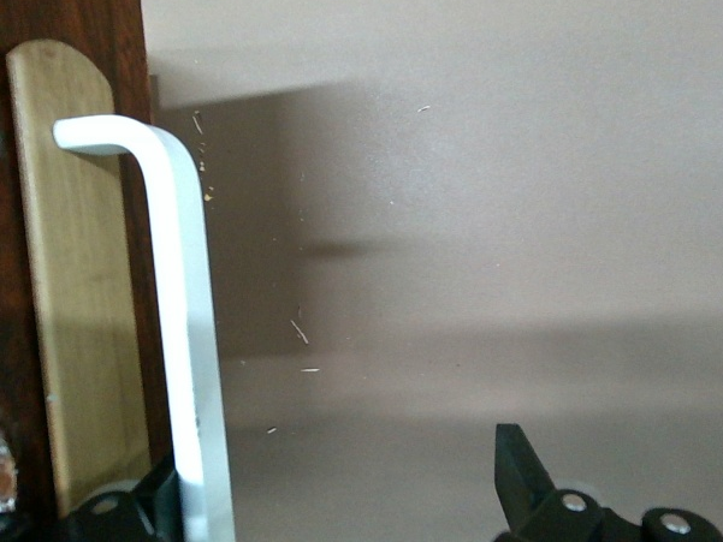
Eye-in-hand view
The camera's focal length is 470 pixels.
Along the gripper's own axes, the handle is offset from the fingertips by 0.041 m left, 0.074 m up and 0.046 m back.
